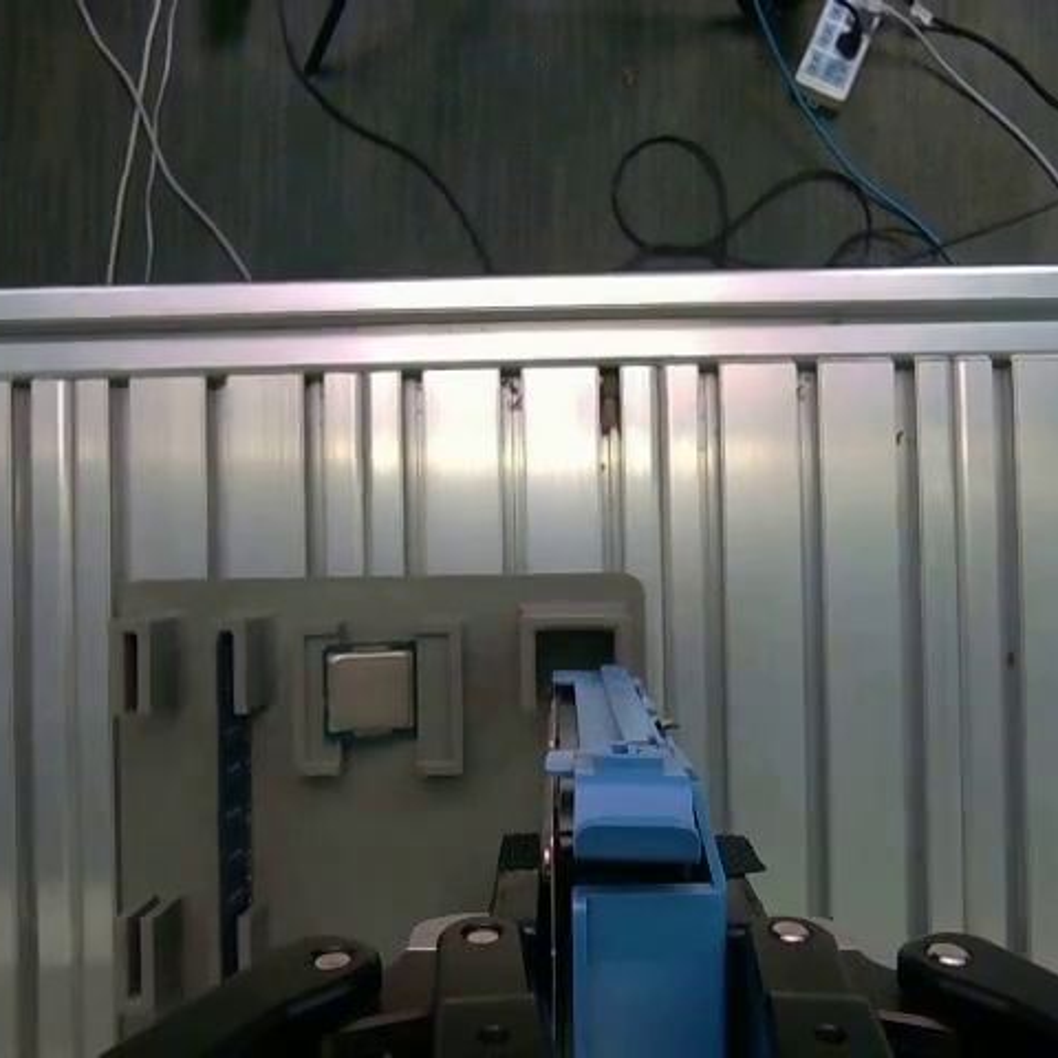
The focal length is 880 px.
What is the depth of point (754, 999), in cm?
10.7
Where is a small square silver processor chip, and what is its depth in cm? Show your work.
Location: (371, 688)
Edges: (370, 646), (370, 735)
Size in the image = 735 - 646 = 89 px
Real size ≈ 3.4 cm
Depth = focal length * real size / size in the image = 880 * 3.4 / 89 = 33.6 cm
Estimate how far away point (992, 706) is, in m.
0.352
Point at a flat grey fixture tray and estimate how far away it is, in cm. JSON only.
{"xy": [375, 884], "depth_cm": 34.1}
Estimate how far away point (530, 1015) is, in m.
0.094
